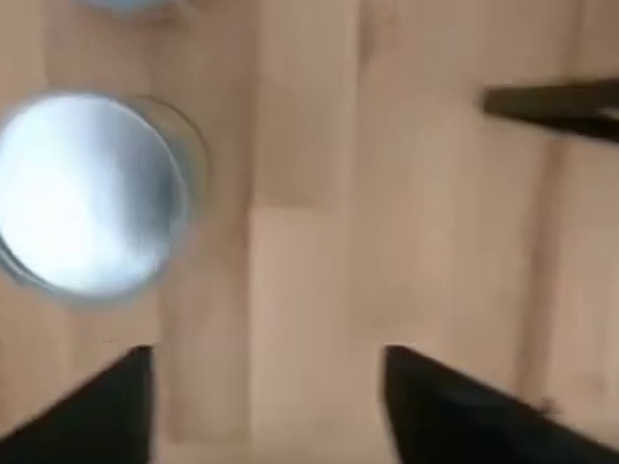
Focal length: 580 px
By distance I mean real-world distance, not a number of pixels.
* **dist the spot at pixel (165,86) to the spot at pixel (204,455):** 188 millimeters
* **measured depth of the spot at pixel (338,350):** 289 millimeters
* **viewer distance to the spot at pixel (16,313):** 270 millimeters
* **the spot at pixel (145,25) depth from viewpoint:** 247 millimeters
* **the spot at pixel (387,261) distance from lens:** 280 millimeters
